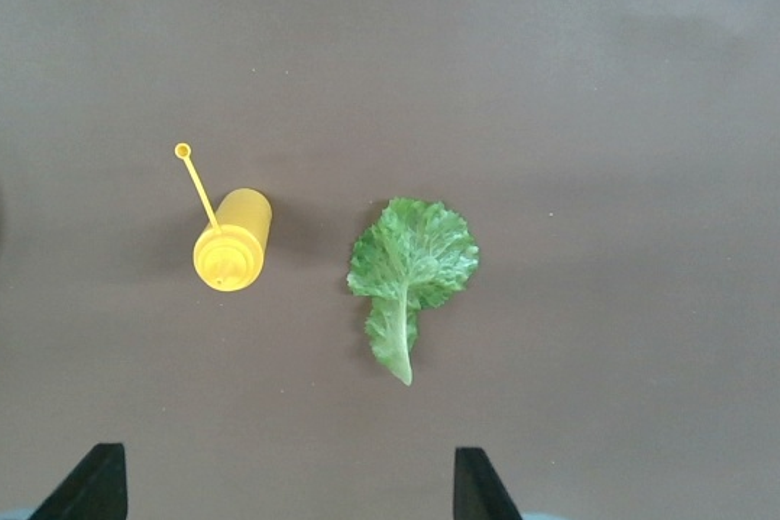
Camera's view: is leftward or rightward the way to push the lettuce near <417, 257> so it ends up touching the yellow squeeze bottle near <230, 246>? Leftward.
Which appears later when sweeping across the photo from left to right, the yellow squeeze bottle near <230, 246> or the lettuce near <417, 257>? The lettuce.
